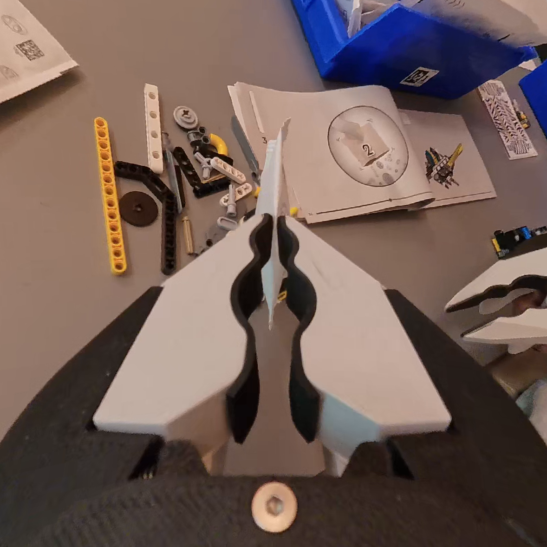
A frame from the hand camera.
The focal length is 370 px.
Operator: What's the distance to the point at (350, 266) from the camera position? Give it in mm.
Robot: 104 mm
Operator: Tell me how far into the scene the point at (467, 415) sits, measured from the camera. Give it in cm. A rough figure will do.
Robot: 7 cm
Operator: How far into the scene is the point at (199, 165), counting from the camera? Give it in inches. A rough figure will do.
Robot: 11 in
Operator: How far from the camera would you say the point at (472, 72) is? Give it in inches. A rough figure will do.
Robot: 17 in
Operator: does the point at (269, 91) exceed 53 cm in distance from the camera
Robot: No
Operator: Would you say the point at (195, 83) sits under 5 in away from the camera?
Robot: No
